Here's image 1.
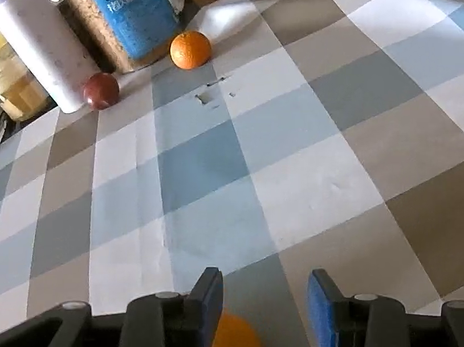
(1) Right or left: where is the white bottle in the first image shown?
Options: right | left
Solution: left
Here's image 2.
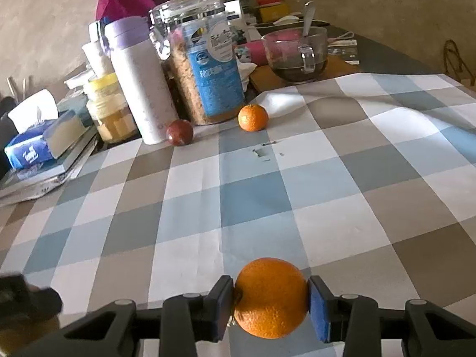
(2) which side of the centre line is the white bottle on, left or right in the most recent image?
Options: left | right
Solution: left
